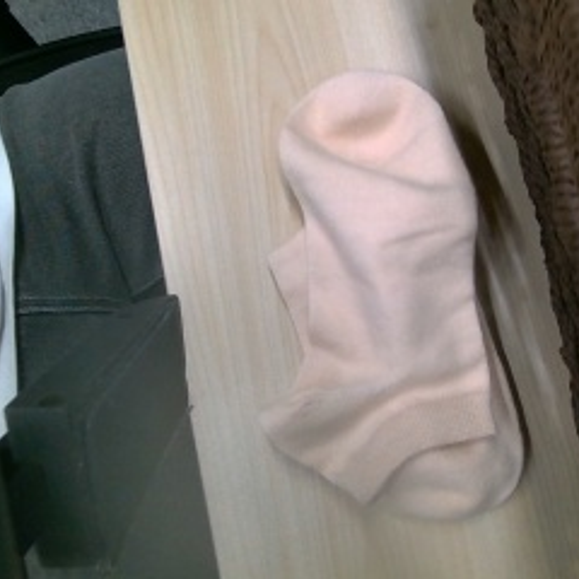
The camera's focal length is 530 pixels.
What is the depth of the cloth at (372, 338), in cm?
23.4
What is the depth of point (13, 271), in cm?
32.2
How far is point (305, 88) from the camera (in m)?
0.249
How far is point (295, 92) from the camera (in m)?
0.249
